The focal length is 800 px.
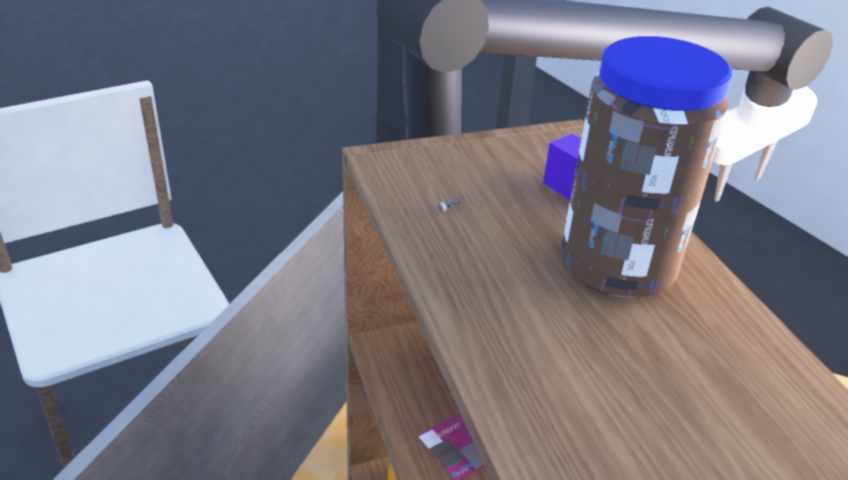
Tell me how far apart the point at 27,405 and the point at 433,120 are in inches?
72.71

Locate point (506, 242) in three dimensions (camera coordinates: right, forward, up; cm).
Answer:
(5.6, 54.6, -0.2)

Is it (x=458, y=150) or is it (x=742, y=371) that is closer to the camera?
(x=742, y=371)

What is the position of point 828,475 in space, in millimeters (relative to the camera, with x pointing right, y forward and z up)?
(203, 400, -118)

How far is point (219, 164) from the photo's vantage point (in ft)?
10.35

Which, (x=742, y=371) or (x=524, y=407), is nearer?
(x=524, y=407)

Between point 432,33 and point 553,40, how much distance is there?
0.430 feet

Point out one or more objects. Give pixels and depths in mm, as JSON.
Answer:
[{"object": "jar", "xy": [643, 163], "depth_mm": 441}]

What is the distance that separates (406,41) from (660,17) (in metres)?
0.27

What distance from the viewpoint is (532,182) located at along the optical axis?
0.61 meters

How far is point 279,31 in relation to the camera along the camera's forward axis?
4266 mm

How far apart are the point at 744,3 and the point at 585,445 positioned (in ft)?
9.54

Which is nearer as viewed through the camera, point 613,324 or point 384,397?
point 613,324

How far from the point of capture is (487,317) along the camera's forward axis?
483 millimetres

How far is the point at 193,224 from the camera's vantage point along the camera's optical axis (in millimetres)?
2823

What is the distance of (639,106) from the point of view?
0.43 metres

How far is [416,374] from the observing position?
0.71m

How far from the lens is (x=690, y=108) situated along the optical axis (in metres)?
0.42
